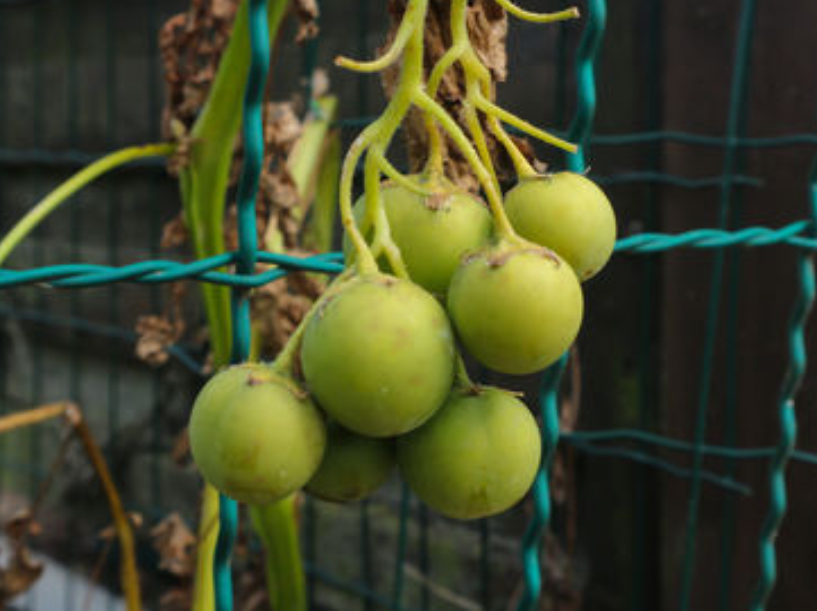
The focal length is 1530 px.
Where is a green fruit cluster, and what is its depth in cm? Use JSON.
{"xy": [413, 358], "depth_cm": 22.6}
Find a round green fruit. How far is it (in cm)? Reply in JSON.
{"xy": [379, 356], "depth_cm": 22.4}
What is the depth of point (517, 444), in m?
0.238
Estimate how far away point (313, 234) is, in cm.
45.6
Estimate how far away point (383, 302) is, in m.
0.225
